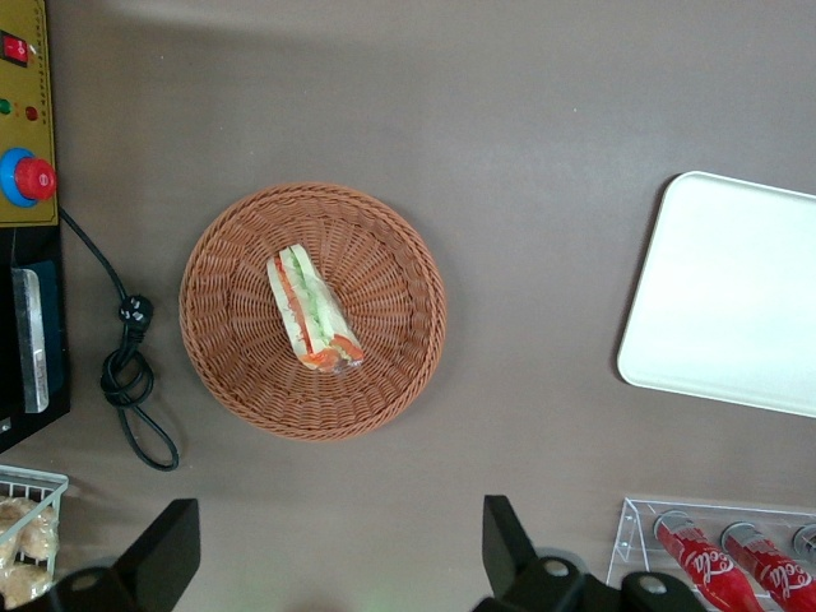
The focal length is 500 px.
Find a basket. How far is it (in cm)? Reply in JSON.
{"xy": [394, 370], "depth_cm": 58.8}
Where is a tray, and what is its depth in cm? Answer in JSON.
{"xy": [732, 293], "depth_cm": 60.1}
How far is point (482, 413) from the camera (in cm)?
63.0
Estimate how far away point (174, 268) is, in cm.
58.3
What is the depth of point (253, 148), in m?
0.557
